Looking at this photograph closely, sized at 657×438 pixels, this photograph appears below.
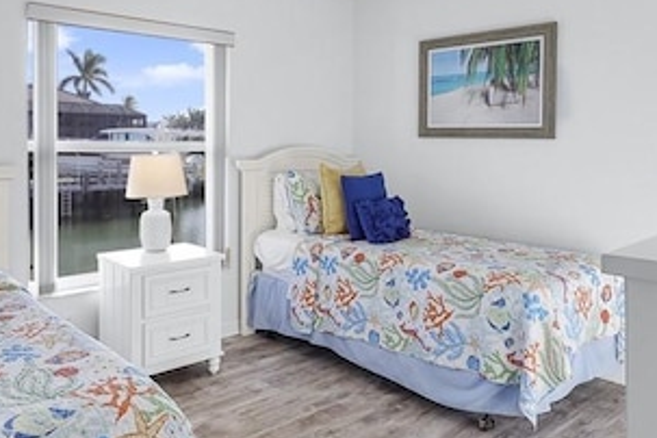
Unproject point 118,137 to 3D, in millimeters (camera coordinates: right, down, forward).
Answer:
(-1234, -478, 3329)

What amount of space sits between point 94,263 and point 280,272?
1.12 meters

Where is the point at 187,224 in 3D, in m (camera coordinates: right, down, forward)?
(-0.91, 0.02, 3.75)

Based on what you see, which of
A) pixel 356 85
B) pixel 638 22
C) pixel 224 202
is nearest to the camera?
pixel 638 22

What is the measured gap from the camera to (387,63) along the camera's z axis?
435 cm

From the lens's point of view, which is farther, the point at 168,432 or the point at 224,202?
the point at 224,202

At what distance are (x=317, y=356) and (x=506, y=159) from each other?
5.47ft

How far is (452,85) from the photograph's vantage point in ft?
13.2

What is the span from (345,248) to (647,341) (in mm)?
2487

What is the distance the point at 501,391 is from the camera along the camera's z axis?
9.09ft

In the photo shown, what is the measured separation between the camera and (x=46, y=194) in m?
2.99

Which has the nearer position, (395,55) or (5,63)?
(5,63)

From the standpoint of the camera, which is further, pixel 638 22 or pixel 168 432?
pixel 638 22

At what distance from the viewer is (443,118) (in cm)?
408

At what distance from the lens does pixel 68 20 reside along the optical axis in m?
2.91

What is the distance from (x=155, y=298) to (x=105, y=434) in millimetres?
1705

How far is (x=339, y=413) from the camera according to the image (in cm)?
292

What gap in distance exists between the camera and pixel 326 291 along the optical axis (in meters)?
3.45

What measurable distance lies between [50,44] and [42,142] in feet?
1.69

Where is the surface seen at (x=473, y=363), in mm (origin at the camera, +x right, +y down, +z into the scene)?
(618, 616, 2805)

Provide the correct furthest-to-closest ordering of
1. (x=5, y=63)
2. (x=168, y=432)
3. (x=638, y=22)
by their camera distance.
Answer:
(x=638, y=22) → (x=5, y=63) → (x=168, y=432)

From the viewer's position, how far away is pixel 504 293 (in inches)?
109

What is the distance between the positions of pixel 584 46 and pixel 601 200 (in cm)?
86
